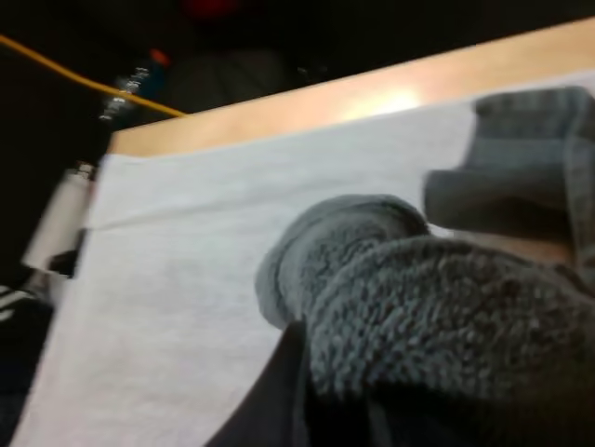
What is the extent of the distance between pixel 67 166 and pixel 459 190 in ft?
3.229

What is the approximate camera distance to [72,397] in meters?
0.645

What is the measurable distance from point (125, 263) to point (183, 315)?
137 millimetres

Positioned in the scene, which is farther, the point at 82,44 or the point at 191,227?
the point at 82,44

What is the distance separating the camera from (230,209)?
0.635 m

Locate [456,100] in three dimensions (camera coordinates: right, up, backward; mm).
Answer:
(135, 117, -503)

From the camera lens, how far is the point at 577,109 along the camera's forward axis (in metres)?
0.410

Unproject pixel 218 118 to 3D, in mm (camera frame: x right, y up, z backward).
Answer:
(-108, 143, -713)

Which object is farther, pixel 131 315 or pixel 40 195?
pixel 40 195

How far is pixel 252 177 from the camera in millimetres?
637

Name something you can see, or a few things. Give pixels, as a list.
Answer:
- lifted towel (437, 308)

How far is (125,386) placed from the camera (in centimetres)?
60.3

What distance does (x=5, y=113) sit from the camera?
1.046m

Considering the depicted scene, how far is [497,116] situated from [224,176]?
1.072ft

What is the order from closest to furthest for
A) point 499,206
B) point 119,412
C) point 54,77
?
point 499,206 < point 119,412 < point 54,77

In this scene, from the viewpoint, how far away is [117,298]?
2.209 feet

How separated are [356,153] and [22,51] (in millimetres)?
758

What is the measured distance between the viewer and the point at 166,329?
0.607 m
